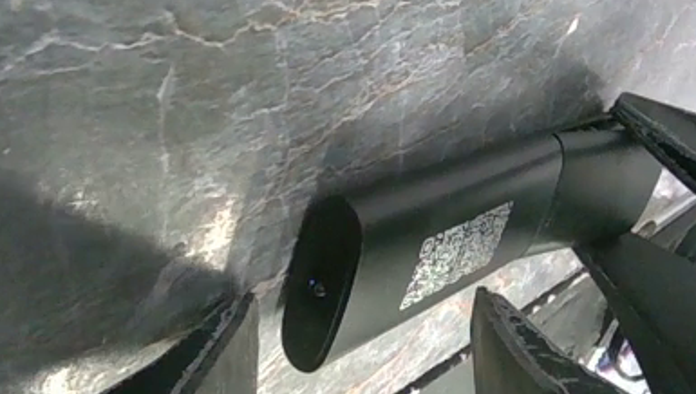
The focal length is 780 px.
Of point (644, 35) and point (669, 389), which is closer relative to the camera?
point (669, 389)

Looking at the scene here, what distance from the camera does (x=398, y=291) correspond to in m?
0.165

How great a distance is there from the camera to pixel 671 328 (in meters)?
0.227

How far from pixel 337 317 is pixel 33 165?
72mm

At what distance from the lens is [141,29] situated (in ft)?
0.320

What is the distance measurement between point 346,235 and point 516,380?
0.055 m

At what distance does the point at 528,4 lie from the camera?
0.572ft

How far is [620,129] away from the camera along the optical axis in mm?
238

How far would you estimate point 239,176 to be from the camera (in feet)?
0.421

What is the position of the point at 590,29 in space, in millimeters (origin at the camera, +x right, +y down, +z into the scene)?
(66, -46, 210)

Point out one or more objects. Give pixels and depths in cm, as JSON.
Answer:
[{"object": "remote", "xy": [445, 246], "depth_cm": 17.2}]

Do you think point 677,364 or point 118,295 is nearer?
point 118,295

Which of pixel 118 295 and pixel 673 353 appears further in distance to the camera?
pixel 673 353

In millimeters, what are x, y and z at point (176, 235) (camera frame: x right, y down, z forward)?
(-27, 6, 124)

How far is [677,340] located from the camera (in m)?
0.223

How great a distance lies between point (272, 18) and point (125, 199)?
0.110ft

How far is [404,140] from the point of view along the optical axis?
0.164 meters
